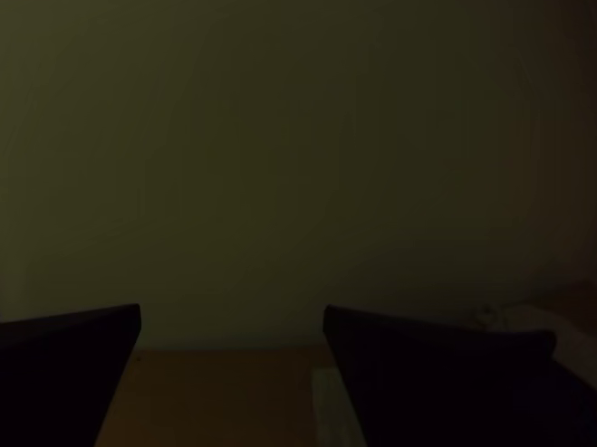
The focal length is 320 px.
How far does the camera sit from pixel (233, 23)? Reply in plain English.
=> The camera sees pixel (233, 23) at a depth of 397 millimetres.
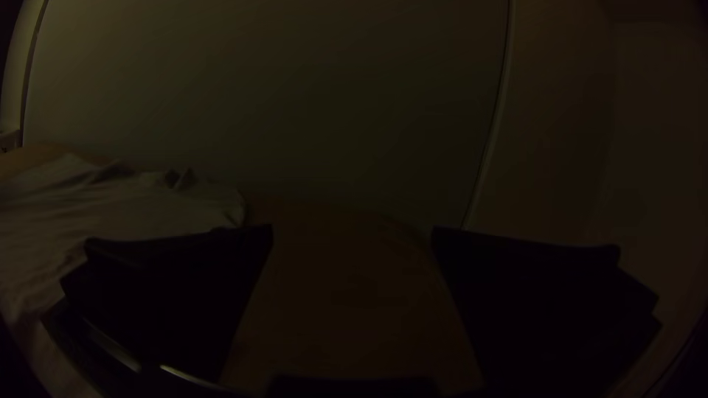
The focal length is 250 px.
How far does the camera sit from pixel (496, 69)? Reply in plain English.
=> The camera sees pixel (496, 69) at a depth of 612 millimetres.
